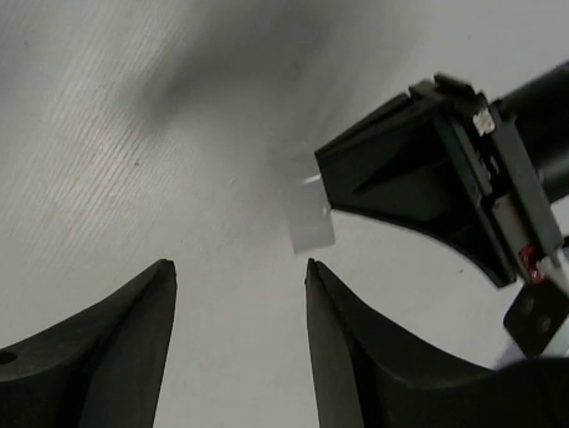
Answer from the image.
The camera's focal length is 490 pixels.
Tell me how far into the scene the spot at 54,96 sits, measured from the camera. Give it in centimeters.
30.0 cm
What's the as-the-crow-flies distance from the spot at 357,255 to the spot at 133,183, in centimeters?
23.4 cm
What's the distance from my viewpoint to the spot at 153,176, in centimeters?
35.0 cm
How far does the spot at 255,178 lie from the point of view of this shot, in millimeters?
394 mm
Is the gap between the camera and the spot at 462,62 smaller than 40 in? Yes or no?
Yes
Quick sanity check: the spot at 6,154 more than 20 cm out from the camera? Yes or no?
Yes
